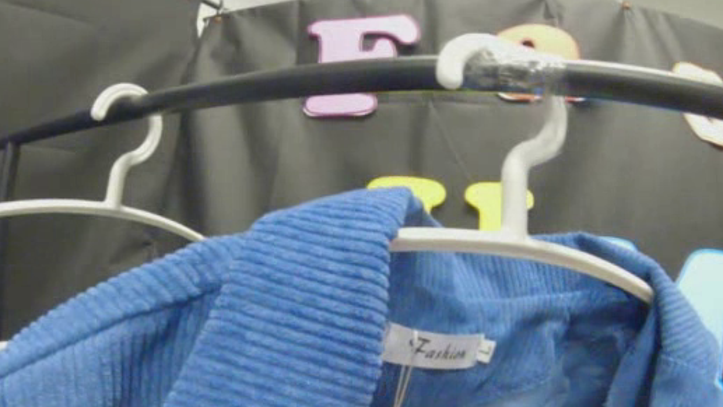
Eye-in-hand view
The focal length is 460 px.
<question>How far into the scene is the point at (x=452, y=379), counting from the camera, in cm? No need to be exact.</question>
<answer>17 cm.</answer>
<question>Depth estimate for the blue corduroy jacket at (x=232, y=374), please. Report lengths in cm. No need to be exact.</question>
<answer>Close to 9 cm.</answer>
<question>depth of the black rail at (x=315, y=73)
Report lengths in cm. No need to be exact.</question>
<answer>22 cm, roughly.</answer>
